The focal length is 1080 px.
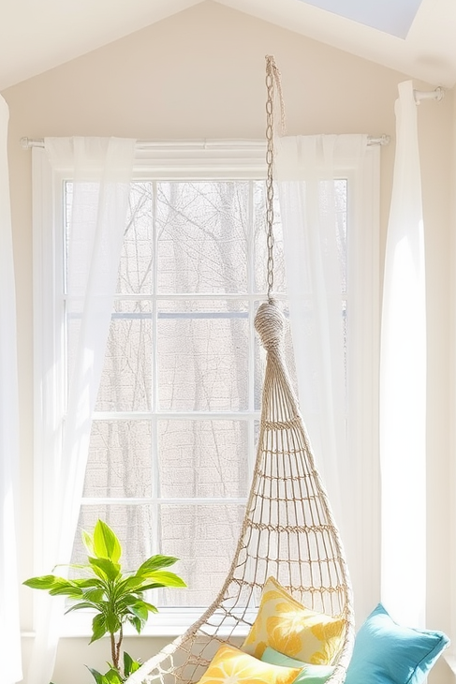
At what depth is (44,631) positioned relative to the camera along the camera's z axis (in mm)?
3582

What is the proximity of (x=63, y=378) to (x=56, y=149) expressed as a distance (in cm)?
79

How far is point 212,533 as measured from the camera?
381 centimetres

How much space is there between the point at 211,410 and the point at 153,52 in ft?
4.16

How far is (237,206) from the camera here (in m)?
3.90

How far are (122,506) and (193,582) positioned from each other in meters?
0.37

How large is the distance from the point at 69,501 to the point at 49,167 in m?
1.16

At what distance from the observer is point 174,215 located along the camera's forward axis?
12.8 ft

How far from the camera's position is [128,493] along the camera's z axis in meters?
3.83

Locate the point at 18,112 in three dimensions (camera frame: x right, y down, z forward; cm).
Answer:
(-73, -80, 385)

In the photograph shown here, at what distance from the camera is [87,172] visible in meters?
3.76

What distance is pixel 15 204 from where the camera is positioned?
3814 millimetres

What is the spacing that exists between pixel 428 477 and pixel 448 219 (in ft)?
2.87

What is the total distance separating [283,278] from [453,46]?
92 centimetres

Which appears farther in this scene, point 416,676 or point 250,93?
point 250,93

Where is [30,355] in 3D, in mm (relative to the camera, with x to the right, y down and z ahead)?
(-692, 49, 3780)

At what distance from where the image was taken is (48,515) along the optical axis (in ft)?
12.1

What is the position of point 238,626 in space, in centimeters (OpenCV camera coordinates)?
(4, 99, 372)

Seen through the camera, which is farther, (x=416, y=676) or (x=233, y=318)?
(x=233, y=318)

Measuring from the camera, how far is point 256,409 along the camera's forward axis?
385cm
